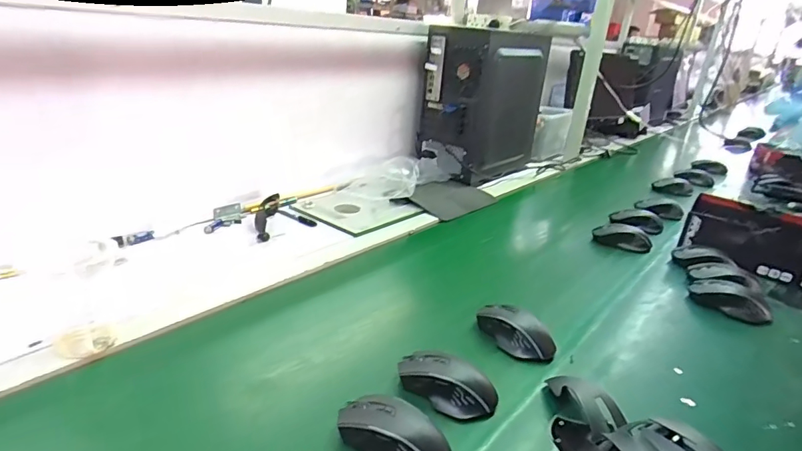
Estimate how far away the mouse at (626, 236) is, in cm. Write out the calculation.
Edges: (592, 230), (652, 245)
Real size: about 13.4 cm
Apparent size = sqrt((652 - 592)^2 + (245 - 230)^2) = 62 px
Focal length: about 480 px
Depth = focal length * real size / apparent size = 480 * 13.4 / 62 = 103.7 cm
